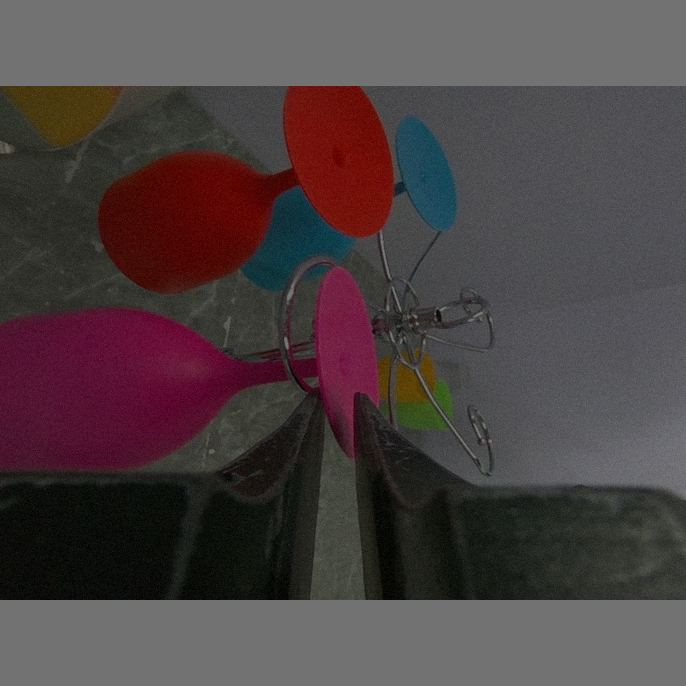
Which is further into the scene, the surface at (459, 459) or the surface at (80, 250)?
surface at (459, 459)
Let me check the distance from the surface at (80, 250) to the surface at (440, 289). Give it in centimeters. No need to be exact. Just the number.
74
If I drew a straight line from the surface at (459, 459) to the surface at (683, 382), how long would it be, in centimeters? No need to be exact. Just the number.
46
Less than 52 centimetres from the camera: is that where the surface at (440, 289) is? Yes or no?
no
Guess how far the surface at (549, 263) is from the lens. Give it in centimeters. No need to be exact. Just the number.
82
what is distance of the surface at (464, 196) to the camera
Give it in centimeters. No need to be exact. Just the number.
69
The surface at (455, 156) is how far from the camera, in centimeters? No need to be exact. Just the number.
61
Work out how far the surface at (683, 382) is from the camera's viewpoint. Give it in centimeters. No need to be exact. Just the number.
77
